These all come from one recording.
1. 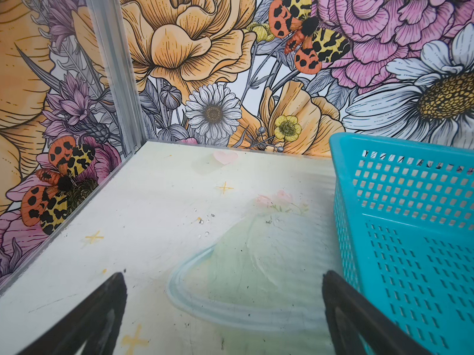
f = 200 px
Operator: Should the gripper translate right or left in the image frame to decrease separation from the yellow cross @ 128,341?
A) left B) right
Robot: A
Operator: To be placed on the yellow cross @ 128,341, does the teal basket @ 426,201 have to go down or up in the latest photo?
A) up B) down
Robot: B
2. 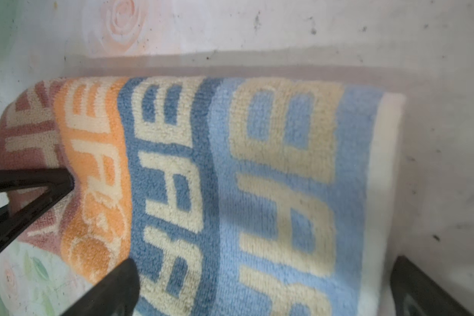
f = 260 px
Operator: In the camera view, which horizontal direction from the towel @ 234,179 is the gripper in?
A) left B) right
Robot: B
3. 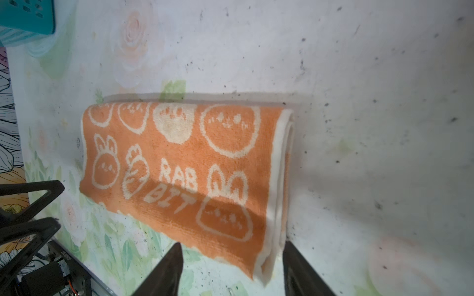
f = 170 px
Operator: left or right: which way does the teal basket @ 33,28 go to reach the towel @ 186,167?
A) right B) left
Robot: A
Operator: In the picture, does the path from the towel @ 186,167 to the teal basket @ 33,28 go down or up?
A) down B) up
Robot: B
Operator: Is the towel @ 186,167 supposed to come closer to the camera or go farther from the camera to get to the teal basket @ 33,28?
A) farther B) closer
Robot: A
